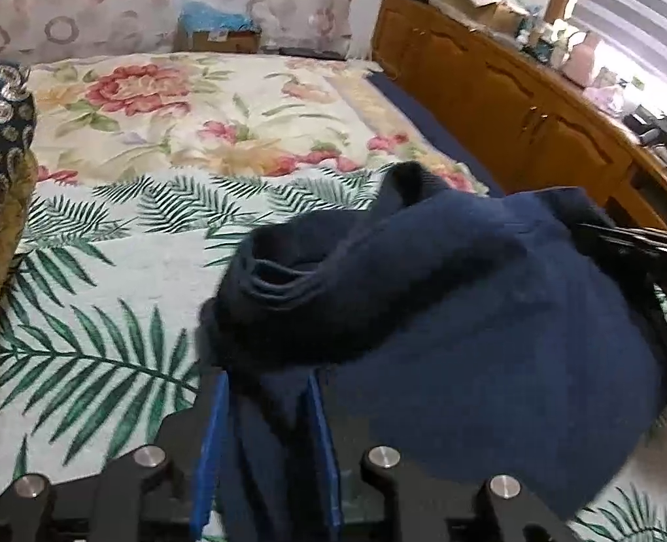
The floral blanket at pixel [170, 116] has a depth from the camera of 78.9 cm.
The navy blue garment at pixel [458, 325] has a depth from the camera of 14.6 cm.
The bed at pixel [157, 260] has a depth from the camera of 18.9 cm.
The palm-leaf sheet at pixel [91, 338] has a depth from the camera of 15.0 cm.
